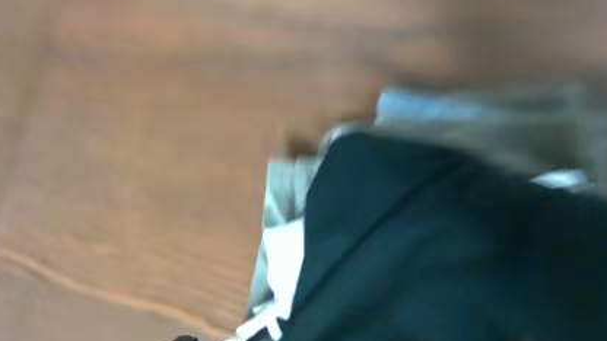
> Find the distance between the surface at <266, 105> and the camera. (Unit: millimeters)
About 404 millimeters
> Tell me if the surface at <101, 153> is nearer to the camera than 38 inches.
Yep
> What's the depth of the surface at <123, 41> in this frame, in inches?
About 18.4 inches
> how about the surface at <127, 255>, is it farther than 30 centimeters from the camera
Yep
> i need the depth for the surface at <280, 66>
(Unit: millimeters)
About 406 millimeters
